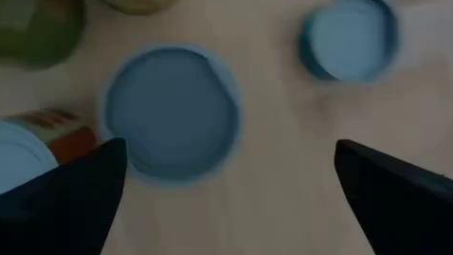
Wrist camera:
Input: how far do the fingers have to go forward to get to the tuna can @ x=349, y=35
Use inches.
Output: ~5 in.
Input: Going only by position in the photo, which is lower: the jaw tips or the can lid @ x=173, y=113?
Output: The jaw tips.
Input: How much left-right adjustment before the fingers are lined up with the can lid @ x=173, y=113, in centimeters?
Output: Left 3 cm.
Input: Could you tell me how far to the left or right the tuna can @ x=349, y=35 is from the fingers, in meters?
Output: Right 0.09 m.
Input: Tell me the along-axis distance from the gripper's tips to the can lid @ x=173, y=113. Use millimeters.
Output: ~39 mm.
